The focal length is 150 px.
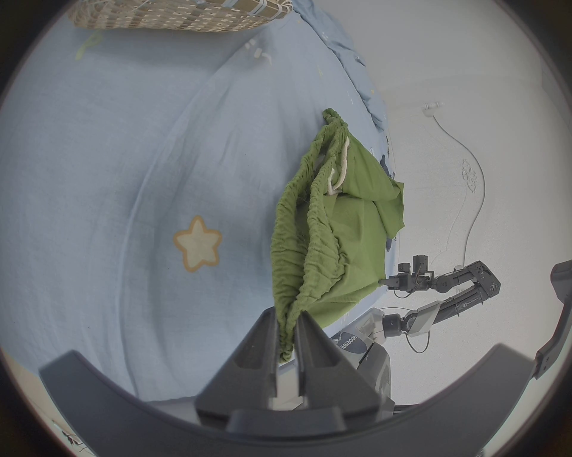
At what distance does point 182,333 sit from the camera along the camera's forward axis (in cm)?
8.5

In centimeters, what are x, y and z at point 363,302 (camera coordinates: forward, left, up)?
(42.3, -24.4, -22.9)

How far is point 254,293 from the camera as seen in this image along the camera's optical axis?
0.443 ft

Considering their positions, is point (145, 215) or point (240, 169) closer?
point (145, 215)

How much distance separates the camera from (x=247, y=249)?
0.436 ft

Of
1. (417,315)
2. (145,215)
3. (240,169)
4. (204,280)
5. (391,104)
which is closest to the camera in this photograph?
(145,215)

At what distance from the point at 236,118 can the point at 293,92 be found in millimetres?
129

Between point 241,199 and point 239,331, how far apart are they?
4.65 inches

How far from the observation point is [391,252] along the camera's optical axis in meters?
0.752

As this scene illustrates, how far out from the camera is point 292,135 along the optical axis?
18.1cm

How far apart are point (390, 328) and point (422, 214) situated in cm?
73.2

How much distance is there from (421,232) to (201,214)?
3.577 ft

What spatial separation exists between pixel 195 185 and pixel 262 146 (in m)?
0.082

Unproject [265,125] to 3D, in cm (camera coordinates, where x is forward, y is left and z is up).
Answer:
(14.9, 2.2, 11.2)

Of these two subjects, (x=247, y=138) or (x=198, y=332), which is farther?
(x=247, y=138)

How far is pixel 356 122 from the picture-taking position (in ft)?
1.326

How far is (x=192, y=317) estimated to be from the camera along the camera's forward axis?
0.306 ft

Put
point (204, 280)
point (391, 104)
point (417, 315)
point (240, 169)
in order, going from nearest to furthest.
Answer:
point (204, 280), point (240, 169), point (417, 315), point (391, 104)

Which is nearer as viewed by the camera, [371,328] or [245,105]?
[245,105]

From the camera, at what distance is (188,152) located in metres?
0.095

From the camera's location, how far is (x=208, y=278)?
0.106m

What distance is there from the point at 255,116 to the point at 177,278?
165 mm

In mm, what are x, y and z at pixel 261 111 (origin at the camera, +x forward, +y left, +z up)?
(143, 27, 128)
